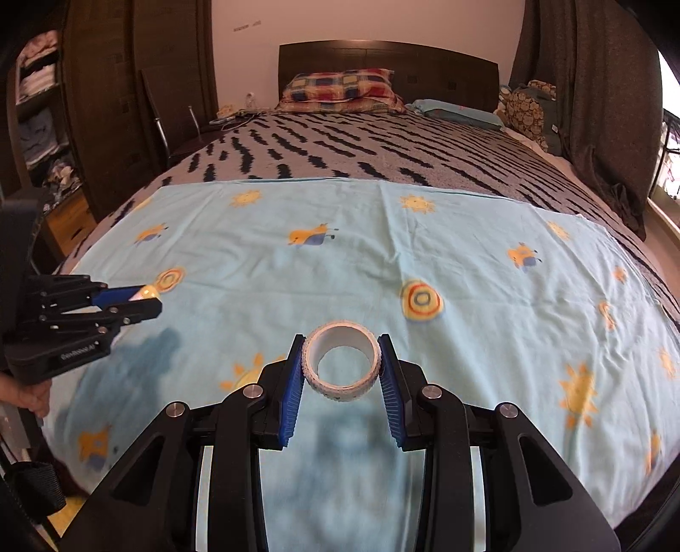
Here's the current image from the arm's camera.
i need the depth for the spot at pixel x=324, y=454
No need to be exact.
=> 14 cm.
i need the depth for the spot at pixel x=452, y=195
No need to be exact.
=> 41 cm.
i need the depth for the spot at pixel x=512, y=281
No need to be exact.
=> 25 cm.
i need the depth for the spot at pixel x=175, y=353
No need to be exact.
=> 20 cm.
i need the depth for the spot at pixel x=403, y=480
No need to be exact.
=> 12 cm.
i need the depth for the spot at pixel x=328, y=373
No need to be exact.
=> 19 cm.
